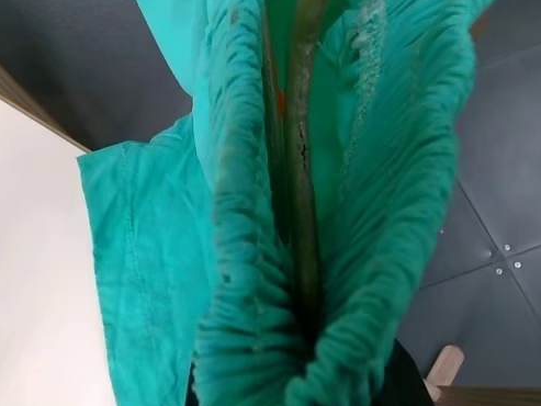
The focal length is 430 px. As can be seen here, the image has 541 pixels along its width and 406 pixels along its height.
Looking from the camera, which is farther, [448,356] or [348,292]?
[448,356]

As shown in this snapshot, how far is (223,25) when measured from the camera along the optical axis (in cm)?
7.9

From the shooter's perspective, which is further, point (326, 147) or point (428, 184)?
point (326, 147)

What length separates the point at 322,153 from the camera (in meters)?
0.094

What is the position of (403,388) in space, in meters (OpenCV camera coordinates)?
(0.020, 0.028, 0.064)

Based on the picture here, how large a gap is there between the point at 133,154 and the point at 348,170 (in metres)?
0.186

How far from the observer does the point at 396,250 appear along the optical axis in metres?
0.063

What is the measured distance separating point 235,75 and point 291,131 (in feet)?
0.065

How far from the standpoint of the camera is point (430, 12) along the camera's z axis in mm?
82

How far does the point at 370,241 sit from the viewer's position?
0.067 m

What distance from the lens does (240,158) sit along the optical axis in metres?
0.065

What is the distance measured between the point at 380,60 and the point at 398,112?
0.017 m

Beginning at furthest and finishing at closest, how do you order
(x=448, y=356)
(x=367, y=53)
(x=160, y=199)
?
(x=448, y=356) → (x=160, y=199) → (x=367, y=53)

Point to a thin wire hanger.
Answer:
(304,128)

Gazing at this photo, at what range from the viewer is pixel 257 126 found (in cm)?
6.9

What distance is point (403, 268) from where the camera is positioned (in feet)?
0.204

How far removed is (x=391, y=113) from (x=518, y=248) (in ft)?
3.217

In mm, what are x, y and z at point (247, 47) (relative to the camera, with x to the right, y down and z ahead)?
(-4, -26, 75)
